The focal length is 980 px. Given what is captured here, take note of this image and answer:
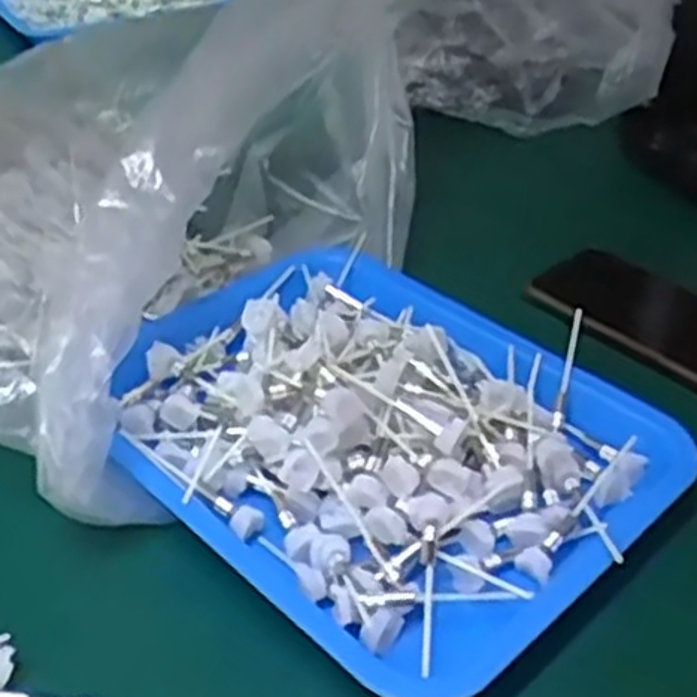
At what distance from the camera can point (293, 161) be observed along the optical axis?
671mm

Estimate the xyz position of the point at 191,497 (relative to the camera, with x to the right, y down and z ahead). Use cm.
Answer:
(-7.2, 6.8, 45.2)

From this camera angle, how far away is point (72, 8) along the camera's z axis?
1.023 meters

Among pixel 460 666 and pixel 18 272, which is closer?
pixel 460 666

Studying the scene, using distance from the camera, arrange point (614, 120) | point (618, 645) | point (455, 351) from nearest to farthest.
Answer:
point (618, 645) < point (455, 351) < point (614, 120)

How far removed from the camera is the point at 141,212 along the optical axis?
49.0cm

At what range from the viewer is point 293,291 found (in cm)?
60.9

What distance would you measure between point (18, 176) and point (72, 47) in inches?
5.74

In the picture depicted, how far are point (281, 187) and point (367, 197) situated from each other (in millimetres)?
60

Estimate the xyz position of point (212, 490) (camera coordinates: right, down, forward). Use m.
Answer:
(-0.066, 0.069, 0.481)

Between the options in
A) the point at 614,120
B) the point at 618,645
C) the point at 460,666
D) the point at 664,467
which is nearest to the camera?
the point at 460,666

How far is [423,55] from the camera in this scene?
0.879 m

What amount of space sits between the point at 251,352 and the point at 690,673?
0.857 feet

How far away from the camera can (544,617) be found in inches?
16.52

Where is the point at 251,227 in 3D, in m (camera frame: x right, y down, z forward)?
(-0.067, -0.083, 0.672)

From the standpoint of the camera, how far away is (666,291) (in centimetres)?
65.8

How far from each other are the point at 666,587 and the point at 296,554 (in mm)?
176

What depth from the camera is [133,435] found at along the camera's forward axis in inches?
19.78

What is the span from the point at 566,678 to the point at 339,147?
0.422 metres

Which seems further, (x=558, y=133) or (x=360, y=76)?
(x=558, y=133)

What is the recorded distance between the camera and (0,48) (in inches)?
41.50

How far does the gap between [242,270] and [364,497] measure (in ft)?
0.772
